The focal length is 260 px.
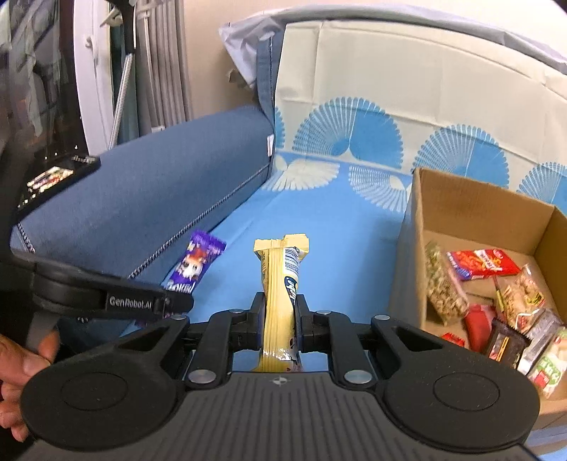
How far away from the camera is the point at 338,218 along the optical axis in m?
0.479

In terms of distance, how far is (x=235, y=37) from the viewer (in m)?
0.637

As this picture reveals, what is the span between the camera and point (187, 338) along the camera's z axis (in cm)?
8.3

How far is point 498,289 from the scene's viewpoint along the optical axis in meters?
0.264

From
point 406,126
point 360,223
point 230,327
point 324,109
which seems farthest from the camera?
point 324,109

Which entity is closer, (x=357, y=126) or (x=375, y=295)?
(x=375, y=295)

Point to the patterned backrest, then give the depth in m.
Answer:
(390, 106), 0.535 m

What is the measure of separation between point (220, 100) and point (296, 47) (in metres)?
0.433

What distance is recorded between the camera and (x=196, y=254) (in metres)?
0.243

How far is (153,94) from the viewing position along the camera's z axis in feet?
2.374

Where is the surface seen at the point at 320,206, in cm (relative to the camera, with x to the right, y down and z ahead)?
(7.9, -6.1, 51.5)

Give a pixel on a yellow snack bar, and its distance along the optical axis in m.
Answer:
[282, 273], 0.142 m

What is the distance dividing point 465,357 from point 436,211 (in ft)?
1.240

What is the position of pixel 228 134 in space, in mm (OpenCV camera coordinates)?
(-105, -204, 490)

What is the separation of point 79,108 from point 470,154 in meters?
1.285

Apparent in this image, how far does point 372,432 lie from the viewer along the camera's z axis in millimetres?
38

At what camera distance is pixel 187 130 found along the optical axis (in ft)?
1.453

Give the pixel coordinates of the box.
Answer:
(408, 255)

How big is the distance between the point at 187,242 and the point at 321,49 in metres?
0.561

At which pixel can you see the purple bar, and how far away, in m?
(197, 264), 0.238 m

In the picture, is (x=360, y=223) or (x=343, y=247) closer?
(x=343, y=247)
